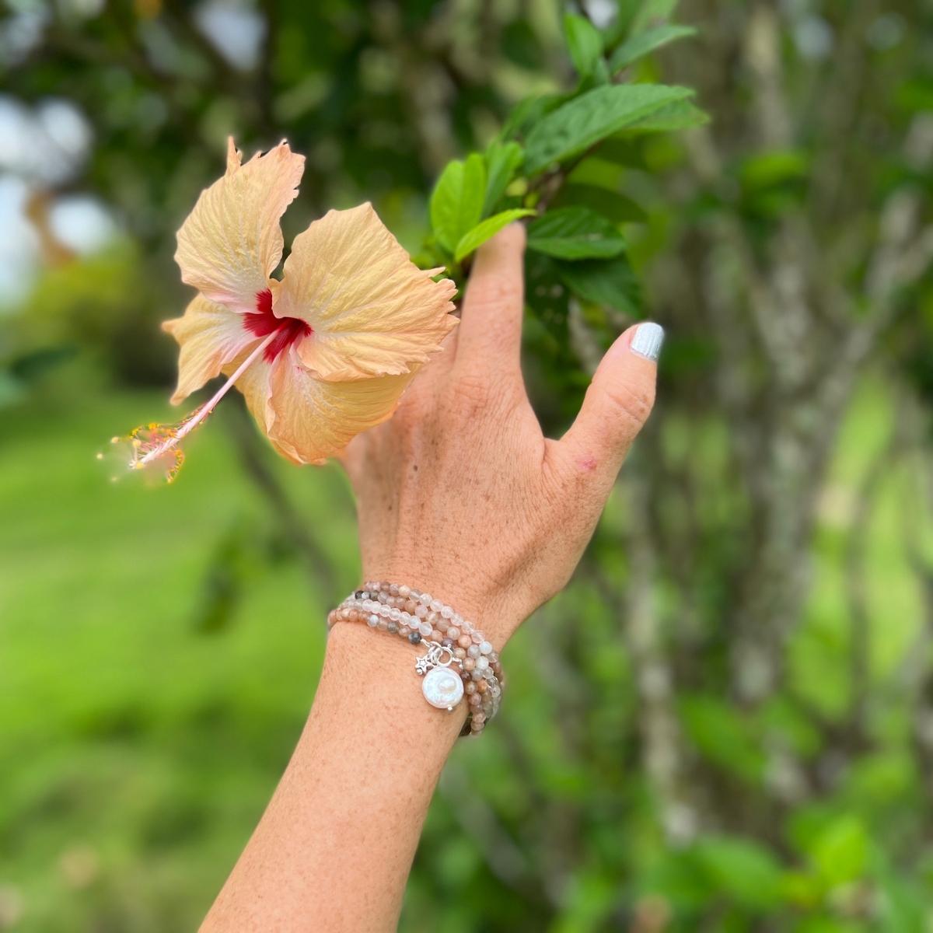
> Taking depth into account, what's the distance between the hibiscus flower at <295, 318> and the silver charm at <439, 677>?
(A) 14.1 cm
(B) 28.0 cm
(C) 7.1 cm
A
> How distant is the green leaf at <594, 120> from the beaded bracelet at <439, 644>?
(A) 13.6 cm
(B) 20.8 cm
B
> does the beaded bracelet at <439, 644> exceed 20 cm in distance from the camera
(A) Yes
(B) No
A
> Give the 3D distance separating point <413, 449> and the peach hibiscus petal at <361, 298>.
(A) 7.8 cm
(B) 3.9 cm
A
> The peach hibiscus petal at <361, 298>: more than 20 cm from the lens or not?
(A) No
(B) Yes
B
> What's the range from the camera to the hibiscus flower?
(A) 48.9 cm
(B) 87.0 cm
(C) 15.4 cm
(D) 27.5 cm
A
